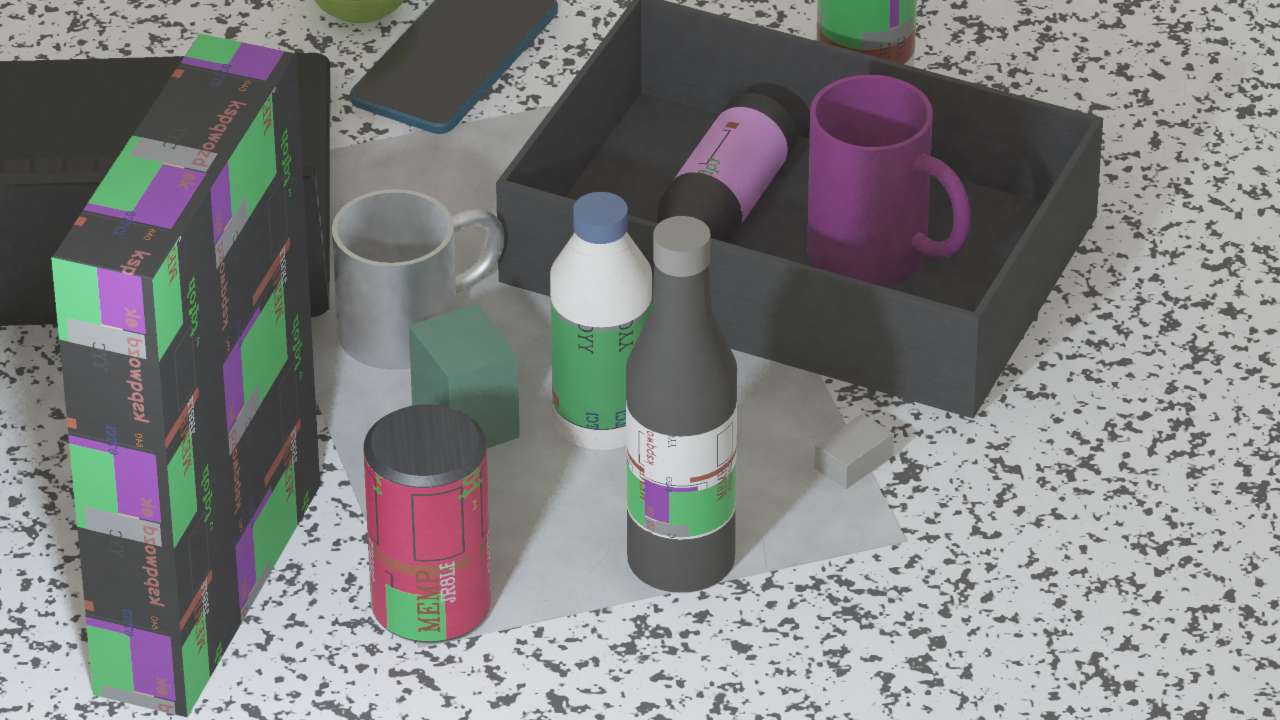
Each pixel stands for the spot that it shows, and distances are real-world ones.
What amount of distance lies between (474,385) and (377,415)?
0.271 feet

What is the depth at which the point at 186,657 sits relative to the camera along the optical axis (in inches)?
114.75

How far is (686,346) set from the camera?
9.543ft

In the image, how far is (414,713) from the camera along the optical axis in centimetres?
294.1

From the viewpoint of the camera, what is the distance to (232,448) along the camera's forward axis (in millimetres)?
2915

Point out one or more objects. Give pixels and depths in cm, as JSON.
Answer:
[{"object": "mug", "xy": [876, 181], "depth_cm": 315.2}, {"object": "box", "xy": [189, 371], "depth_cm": 282.2}]

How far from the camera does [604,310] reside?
303.3cm

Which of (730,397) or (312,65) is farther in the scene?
(312,65)

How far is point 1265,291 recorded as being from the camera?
3207 mm

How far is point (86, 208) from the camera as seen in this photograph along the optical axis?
9.120ft

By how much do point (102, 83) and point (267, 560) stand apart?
447mm

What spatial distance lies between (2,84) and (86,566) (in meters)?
0.539

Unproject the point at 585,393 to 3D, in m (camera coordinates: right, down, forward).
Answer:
(-0.031, 0.019, 3.075)

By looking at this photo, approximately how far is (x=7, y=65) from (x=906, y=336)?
61.8 cm

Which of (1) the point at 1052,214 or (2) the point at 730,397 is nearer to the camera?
(2) the point at 730,397

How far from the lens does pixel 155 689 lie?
2.932 meters

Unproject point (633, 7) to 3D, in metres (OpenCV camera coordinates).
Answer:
(-0.004, -0.212, 3.292)
